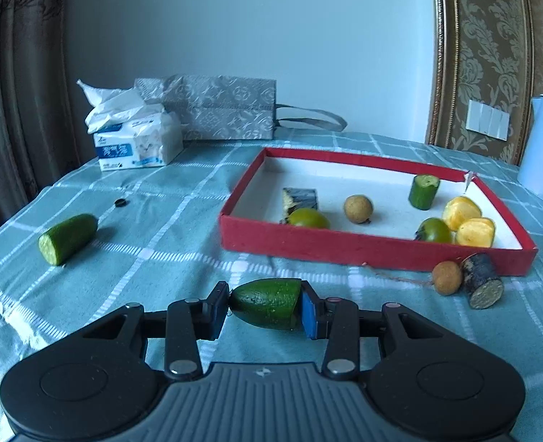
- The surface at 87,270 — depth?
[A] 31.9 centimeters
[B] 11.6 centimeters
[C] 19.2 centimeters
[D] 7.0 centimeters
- C
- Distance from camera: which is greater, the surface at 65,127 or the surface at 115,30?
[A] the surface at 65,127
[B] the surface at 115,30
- A
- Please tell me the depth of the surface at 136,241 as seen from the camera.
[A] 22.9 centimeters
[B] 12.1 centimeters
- A
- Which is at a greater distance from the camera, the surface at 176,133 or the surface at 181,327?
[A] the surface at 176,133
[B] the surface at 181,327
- A
